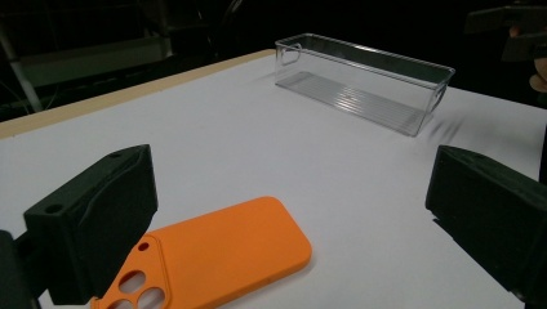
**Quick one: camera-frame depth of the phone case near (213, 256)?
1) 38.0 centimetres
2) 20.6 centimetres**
2)

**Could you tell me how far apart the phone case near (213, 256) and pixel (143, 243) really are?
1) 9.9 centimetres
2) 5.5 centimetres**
2)

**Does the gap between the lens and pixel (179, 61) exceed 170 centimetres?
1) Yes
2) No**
2)

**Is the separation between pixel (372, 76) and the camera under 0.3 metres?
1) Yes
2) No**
2)

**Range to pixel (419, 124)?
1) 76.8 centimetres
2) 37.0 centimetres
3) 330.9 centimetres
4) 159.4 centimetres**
2)

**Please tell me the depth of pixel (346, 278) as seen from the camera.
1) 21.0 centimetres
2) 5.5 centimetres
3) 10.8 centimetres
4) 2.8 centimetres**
1)

